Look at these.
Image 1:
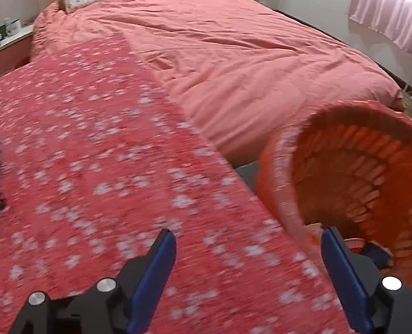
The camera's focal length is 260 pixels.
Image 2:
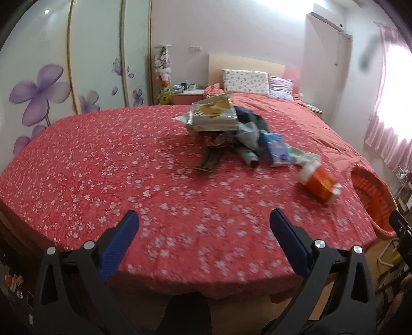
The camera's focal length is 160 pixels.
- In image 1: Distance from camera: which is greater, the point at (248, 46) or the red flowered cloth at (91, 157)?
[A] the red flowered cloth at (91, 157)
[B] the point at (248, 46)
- B
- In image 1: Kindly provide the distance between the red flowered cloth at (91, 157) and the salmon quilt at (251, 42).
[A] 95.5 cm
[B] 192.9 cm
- A
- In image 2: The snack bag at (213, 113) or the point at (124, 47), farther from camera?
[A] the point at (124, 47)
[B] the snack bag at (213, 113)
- A
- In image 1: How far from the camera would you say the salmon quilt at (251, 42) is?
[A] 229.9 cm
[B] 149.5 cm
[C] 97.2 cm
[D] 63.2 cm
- C
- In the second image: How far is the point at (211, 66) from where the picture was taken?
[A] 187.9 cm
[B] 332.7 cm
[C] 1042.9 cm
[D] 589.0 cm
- A
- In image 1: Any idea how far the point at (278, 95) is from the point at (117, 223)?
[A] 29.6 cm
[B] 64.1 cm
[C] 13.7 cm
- B
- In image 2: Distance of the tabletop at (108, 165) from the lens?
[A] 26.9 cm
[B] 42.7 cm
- A
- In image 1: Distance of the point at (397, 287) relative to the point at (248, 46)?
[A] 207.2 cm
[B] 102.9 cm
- B
